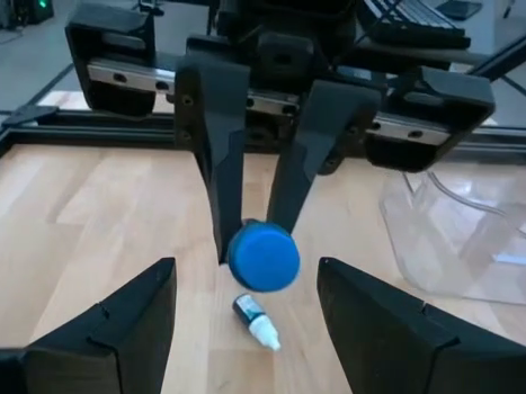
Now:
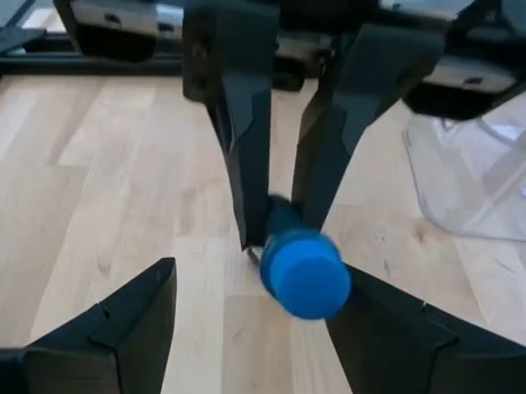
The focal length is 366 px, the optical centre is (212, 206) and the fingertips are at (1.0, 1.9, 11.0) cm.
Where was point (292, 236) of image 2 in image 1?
[251, 227]
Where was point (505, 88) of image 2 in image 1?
[442, 141]
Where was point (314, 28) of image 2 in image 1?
[283, 90]
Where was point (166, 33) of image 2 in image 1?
[162, 91]
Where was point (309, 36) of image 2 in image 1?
[278, 95]
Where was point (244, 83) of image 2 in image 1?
[223, 123]
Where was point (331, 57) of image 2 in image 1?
[296, 111]
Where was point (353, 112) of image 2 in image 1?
[311, 147]
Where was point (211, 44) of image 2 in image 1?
[196, 93]
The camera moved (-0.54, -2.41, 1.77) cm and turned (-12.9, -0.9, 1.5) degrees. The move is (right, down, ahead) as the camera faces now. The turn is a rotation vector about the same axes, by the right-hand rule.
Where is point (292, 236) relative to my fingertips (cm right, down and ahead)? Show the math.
Match in image 1: (251, 227)
Lens distortion: small
With the camera's turn undone = (251, 227) rotated by (12.9, 0.9, -1.5) degrees = (257, 143)
Disparity in y = 143 - 236 = -93 px
Pixels from centre = 143 - 206 = -63 px
Depth = (focal length * move down - pixels from centre * move ahead) / disparity = (366 * (-2.41) - (-63) * 1.77) / (-93) = (-882.06 - (-111.51)) / (-93) = -770.55 / (-93) = 8.3 cm
Right of the camera = (x - centre x) * depth / focal length = (292 - 212) * 8.3 / 366 = 1.8 cm
Down from the camera = (y - centre y) * depth / focal length = (236 - 206) * 8.3 / 366 = 0.7 cm
Offset = (right, down, depth) - fingertips = (1.8, 0.7, 8.3) - (1.0, 1.9, 11.0) = (0.8, -1.2, -2.7) cm
Between the fingers? no
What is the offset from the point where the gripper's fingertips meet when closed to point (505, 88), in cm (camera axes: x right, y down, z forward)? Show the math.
Match in image 1: (442, 141)
Lens distortion: small
With the camera's turn undone = (442, 141) rotated by (12.9, 0.9, -1.5) degrees = (464, 43)
Disparity in y = 43 - 88 = -45 px
Pixels from centre = 43 - 206 = -163 px
Depth = (focal length * move down - pixels from centre * move ahead) / disparity = (366 * (-2.41) - (-163) * 1.77) / (-45) = (-882.06 - (-288.51)) / (-45) = -593.55 / (-45) = 13.2 cm
Right of the camera = (x - centre x) * depth / focal length = (505 - 212) * 13.2 / 366 = 10.6 cm
Down from the camera = (y - centre y) * depth / focal length = (88 - 206) * 13.2 / 366 = -4.3 cm
Offset = (right, down, depth) - fingertips = (10.6, -4.3, 13.2) - (1.0, 1.9, 11.0) = (9.6, -6.2, 2.2) cm
Between the fingers? no
